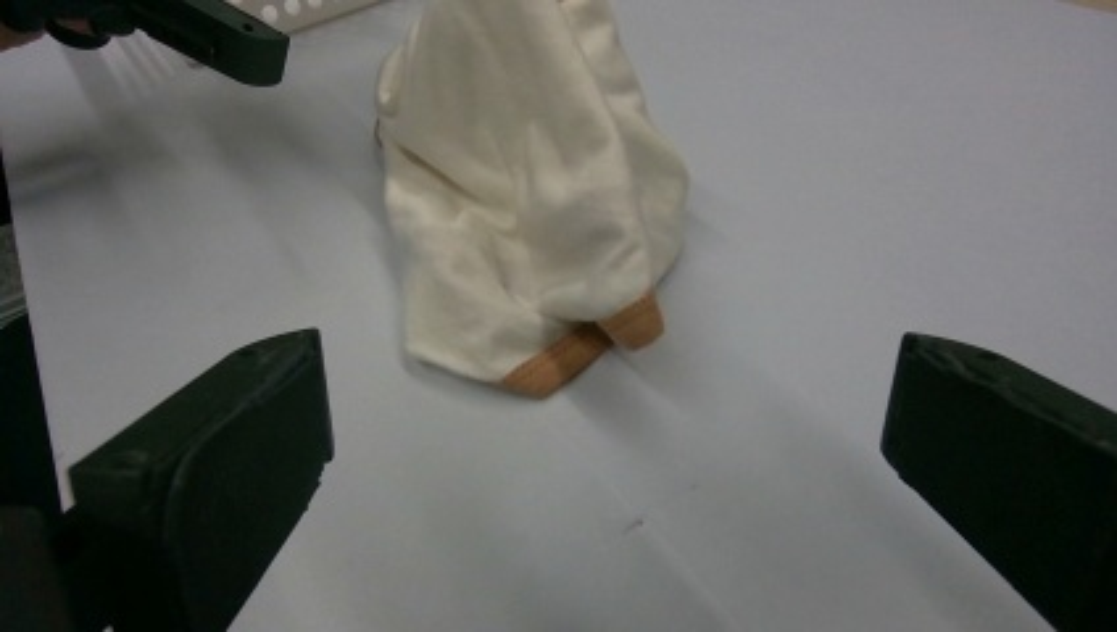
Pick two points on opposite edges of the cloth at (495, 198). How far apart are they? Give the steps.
Physical size ≈ 10.3 cm
Opposite edges: (389, 214), (684, 170)
Apparent size = sqrt((684 - 389)^2 + (214 - 170)^2) = 298 px
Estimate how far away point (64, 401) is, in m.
0.181
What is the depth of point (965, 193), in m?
0.219
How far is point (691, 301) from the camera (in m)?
0.192
